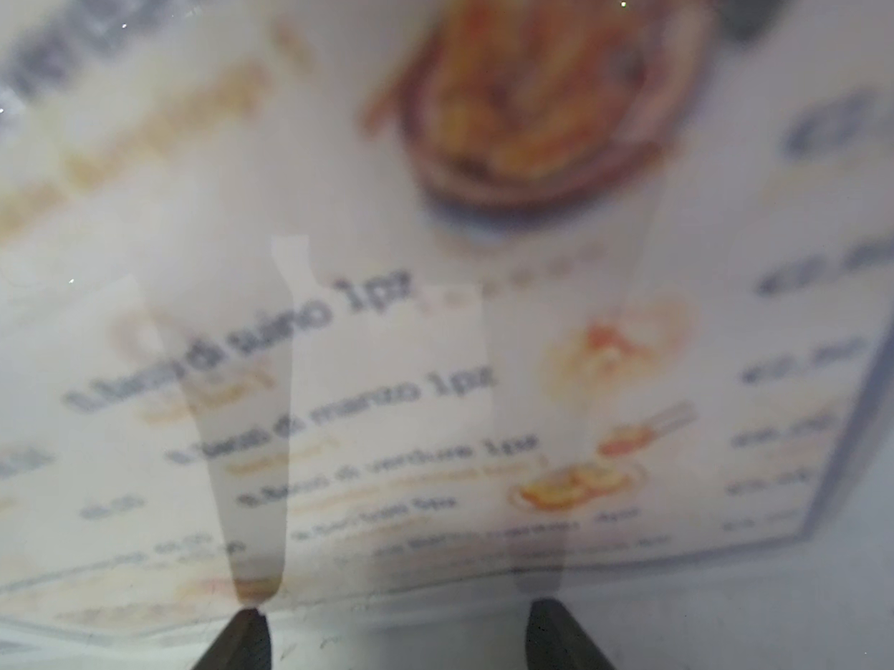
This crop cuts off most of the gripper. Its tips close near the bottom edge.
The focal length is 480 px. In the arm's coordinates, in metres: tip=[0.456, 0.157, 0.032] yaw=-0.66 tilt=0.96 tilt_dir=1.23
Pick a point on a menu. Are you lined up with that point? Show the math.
Menu: at (295, 271)
Spot straight below the gripper: (425, 627)
Offset right in the picture ≈ 0.017 m, after correcting for the viewing angle (in raw pixels, the point is left of the landing spot)
Offset up in the picture ≈ 0.033 m
Picture right, in the arm's axes = (cos(yaw), sin(yaw)) = (cos(-0.66), sin(-0.66)) = (0.790, -0.613)
Picture up, in the arm's axes = (-sin(yaw), cos(yaw)) = (0.613, 0.790)
Move = offset right * picture right + offset up * picture up = 0.017 * (0.790, -0.613) + 0.033 * (0.613, 0.790) = (0.034, 0.016) m
Target = tip + move = (0.456, 0.157) + (0.034, 0.016) = (0.490, 0.173) m
Length of the move = sqrt(0.034^2 + 0.016^2) = 0.038 m
Lined up (within 0.02 m)? 0.038 >= 0.02, so no
